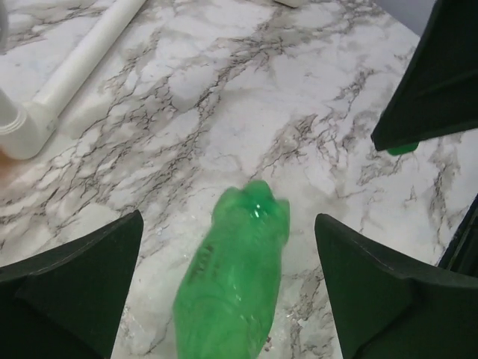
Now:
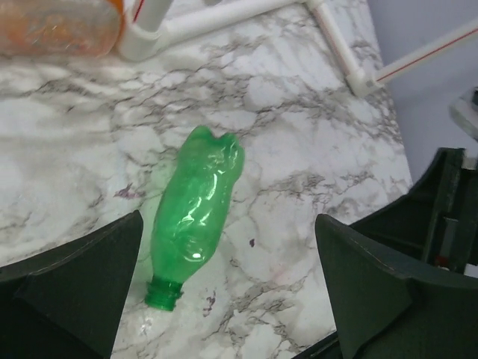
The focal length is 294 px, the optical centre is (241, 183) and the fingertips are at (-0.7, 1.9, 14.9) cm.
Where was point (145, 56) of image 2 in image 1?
[40, 143]
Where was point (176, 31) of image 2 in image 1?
[53, 98]
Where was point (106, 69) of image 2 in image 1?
[15, 182]
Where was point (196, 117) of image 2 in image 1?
[134, 158]
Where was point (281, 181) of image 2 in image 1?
[268, 152]
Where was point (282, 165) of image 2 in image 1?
[258, 136]
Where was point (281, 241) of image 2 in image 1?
[307, 211]
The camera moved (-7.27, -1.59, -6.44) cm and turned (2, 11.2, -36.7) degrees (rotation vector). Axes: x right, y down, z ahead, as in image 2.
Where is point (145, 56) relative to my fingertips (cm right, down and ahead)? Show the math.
Same point in image 1: (40, 143)
Lens distortion: small
Corrected for the turn = (40, 143) rotated by (-2, -11.2, 36.7) degrees = (24, 0)
Parallax in x = 24 - 145 = -121 px
Pixels from centre = 24 - 241 = -217 px
Depth = (focal length × move right - pixels from centre × move ahead) / parallax = (294 × (-7.27) - (-217) × (-6.44)) / (-121) = (-2137.38 - 1397.48) / (-121) = -3534.86 / (-121) = 29.2 cm
Right of the camera = (x - centre x) × depth / focal length = (145 - 241) × 29.2 / 294 = -9.5 cm
Down from the camera = (y - centre y) × depth / focal length = (56 - 183) × 29.2 / 294 = -12.6 cm
Offset = (right, down, depth) - fingertips = (-9.5, -12.6, 29.2) - (-0.7, 1.9, 14.9) = (-8.8, -14.5, 14.3) cm
Between the fingers? no
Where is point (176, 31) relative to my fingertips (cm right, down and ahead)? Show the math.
Same point in image 1: (53, 98)
Lens distortion: small
Corrected for the turn = (53, 98) rotated by (-2, -11.2, 36.7) degrees = (70, -27)
Parallax in x = 70 - 176 = -106 px
Pixels from centre = 70 - 241 = -171 px
Depth = (focal length × move right - pixels from centre × move ahead) / parallax = (294 × (-7.27) - (-171) × (-6.44)) / (-106) = (-2137.38 - 1101.24) / (-106) = -3238.62 / (-106) = 30.6 cm
Right of the camera = (x - centre x) × depth / focal length = (176 - 241) × 30.6 / 294 = -6.8 cm
Down from the camera = (y - centre y) × depth / focal length = (31 - 183) × 30.6 / 294 = -15.8 cm
Offset = (right, down, depth) - fingertips = (-6.8, -15.8, 30.6) - (-0.7, 1.9, 14.9) = (-6.1, -17.7, 15.7) cm
Between the fingers? no
